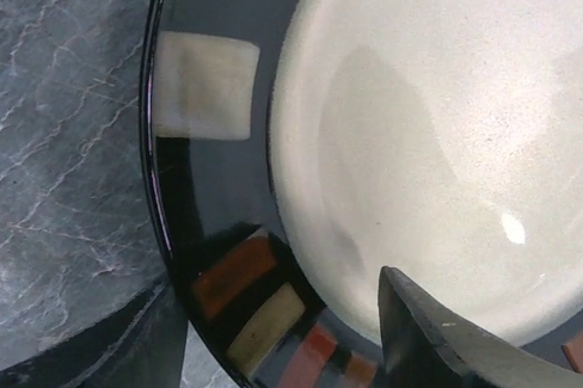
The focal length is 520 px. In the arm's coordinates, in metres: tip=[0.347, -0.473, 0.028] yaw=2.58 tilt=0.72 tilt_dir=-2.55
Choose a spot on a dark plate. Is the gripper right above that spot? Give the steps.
Dark plate: at (302, 363)
Going straight down, the gripper lands at: (291, 277)
Offset right in the picture: about -0.001 m
Offset up in the picture: about -0.023 m
Picture right, in the arm's axes = (cos(yaw), sin(yaw)) = (cos(2.58), sin(2.58)) = (-0.846, 0.533)
Picture up, in the arm's axes = (-sin(yaw), cos(yaw)) = (-0.533, -0.846)
Move = offset right * picture right + offset up * picture up = -0.001 * (-0.846, 0.533) + (-0.023) * (-0.533, -0.846) = (0.013, 0.019) m
Goal = tip + move = (0.347, -0.473) + (0.013, 0.019) = (0.360, -0.454) m
Length of the move = sqrt(0.013^2 + 0.019^2) = 0.023 m
Lined up (within 0.02 m)? 0.023 >= 0.02, so no
